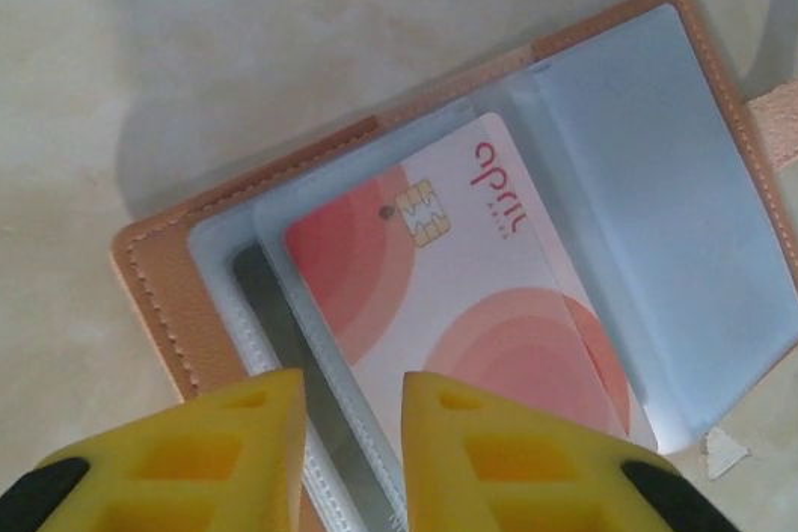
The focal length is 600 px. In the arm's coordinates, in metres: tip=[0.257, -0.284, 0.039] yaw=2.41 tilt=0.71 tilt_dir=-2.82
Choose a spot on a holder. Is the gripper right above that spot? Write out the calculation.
Holder: at (156, 285)
Going straight down, the gripper lands at: (326, 386)
Gap right in the picture: about -0.029 m
Gap up in the picture: about 0.017 m
Picture right, in the arm's axes = (cos(yaw), sin(yaw)) = (cos(2.41), sin(2.41)) = (-0.744, 0.668)
Picture up, in the arm's axes = (-sin(yaw), cos(yaw)) = (-0.668, -0.744)
Move = gap right * picture right + gap up * picture up = -0.029 * (-0.744, 0.668) + 0.017 * (-0.668, -0.744) = (0.010, -0.032) m
New position = tip + move = (0.257, -0.284) + (0.010, -0.032) = (0.267, -0.316) m
Length of the move = sqrt(0.010^2 + (-0.032)^2) = 0.034 m
Lined up (within 0.02 m)? 0.034 >= 0.02, so no
